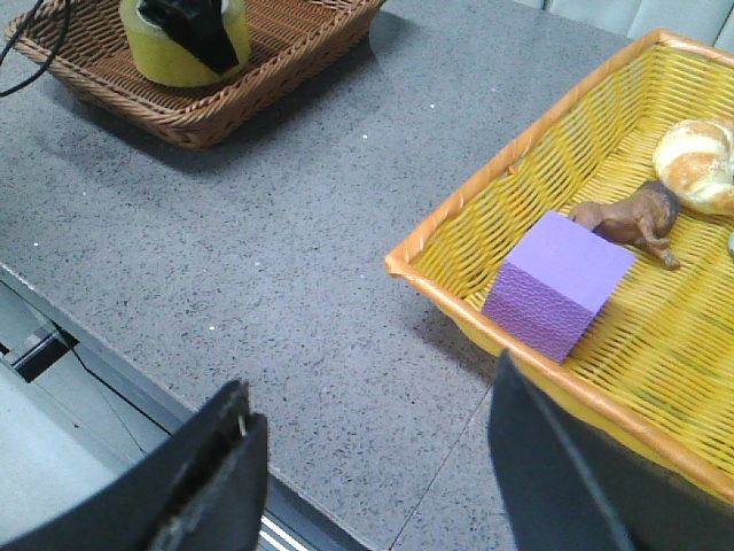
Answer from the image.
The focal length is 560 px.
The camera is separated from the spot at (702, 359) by 37.3 cm.
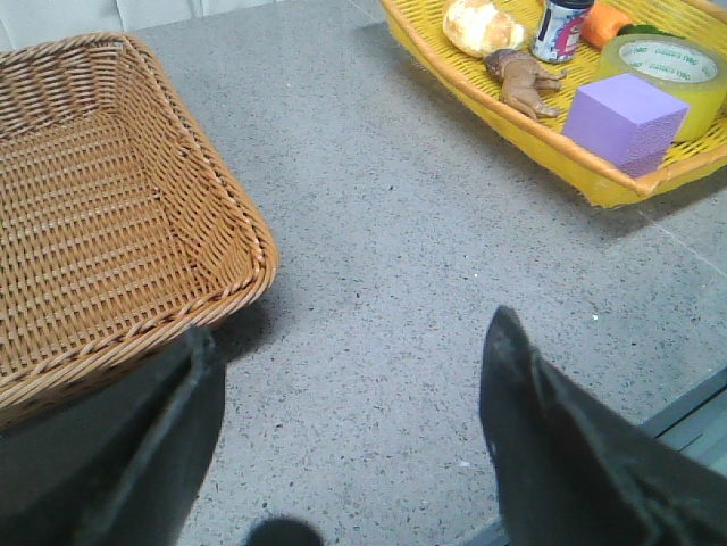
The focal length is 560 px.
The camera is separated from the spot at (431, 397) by 32.2 cm.
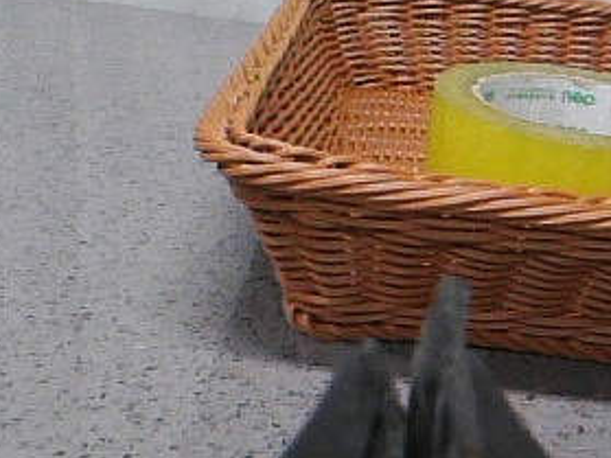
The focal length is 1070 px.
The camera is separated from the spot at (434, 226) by 29.9 cm.
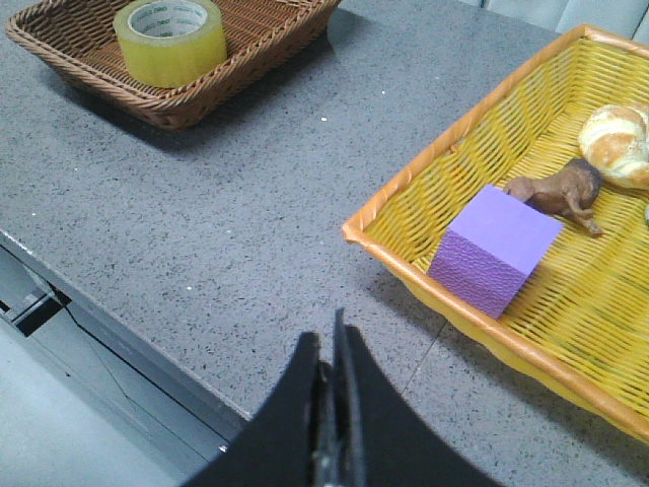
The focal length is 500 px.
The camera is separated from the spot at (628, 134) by 43.7 cm.
